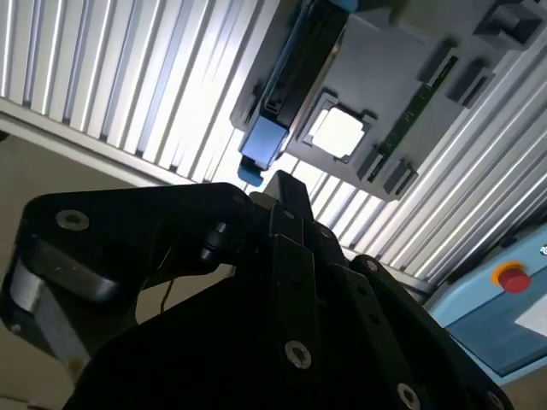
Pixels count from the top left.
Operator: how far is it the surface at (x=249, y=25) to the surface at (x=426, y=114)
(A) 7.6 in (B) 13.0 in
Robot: A
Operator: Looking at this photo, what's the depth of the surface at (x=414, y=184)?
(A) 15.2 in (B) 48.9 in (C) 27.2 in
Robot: A
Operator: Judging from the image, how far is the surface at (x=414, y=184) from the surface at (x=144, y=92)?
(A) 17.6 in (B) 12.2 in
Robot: B
